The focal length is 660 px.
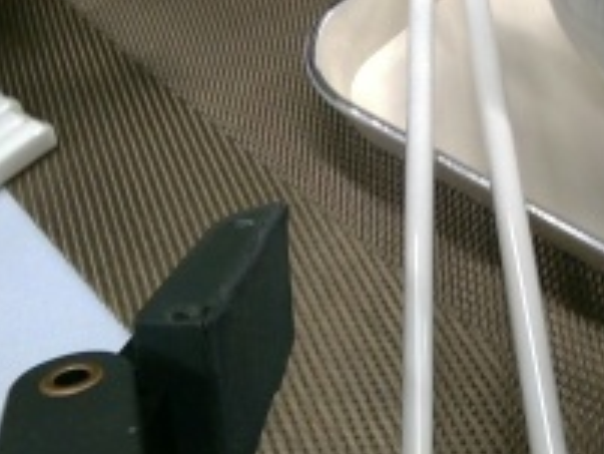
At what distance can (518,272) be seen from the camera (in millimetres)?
110

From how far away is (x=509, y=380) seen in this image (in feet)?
0.408

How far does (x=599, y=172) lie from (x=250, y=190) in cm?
8.4

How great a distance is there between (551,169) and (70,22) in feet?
0.516

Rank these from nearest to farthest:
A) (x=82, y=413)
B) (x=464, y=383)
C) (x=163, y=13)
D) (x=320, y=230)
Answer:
(x=82, y=413) → (x=464, y=383) → (x=320, y=230) → (x=163, y=13)

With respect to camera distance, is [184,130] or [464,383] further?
[184,130]

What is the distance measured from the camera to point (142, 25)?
21.3 centimetres

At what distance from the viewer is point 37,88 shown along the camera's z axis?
0.669 feet

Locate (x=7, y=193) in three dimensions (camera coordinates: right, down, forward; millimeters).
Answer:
(-73, -9, 181)

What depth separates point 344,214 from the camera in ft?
0.510

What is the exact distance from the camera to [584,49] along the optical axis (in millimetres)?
124

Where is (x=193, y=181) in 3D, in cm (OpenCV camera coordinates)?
(-2.6, -1.1, 17.1)

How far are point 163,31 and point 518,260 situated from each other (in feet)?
0.468

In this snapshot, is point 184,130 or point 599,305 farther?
point 184,130

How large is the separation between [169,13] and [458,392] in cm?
15.1

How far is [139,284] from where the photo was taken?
0.156 meters

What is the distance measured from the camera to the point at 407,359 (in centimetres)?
12.2

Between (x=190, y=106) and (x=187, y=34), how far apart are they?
32mm

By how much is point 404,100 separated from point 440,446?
0.090 m

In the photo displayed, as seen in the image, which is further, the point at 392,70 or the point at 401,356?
the point at 392,70

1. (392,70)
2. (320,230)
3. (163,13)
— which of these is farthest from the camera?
(163,13)

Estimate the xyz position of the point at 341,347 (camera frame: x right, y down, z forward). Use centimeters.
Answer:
(0.9, 2.5, 13.7)

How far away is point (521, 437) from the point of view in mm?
118
